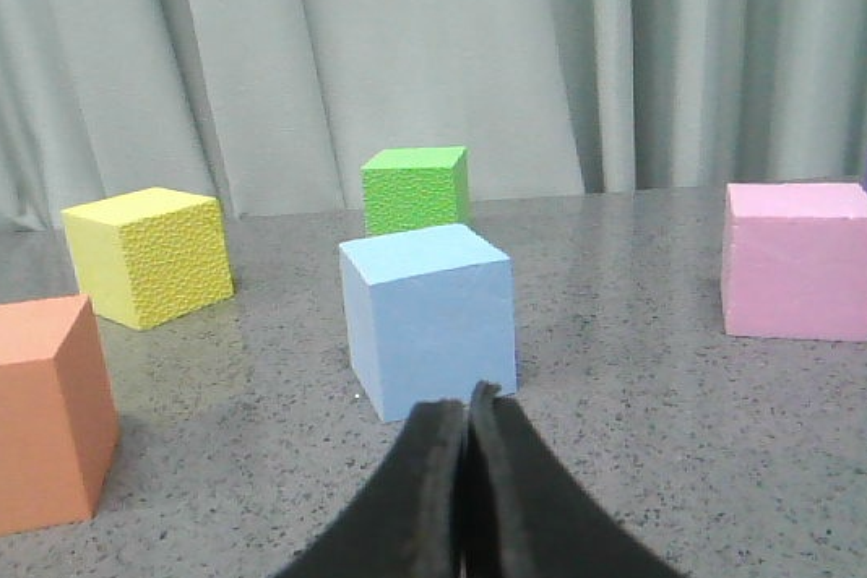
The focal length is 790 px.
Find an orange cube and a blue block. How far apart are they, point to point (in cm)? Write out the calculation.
Orange cube: at (31, 432), depth ≈ 25.9 cm
Blue block: at (427, 291), depth ≈ 31.1 cm
Difference across the image ≈ 13.3 cm
Depth difference = 31.1 - 25.9 = 5.2 cm
Straight-line distance = sqrt(difference across the image^2 + depth difference^2) = sqrt(13.3^2 + 5.2^2) = 14.3 cm
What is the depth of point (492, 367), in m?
0.33
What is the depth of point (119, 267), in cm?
41.9
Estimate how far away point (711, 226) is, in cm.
54.2
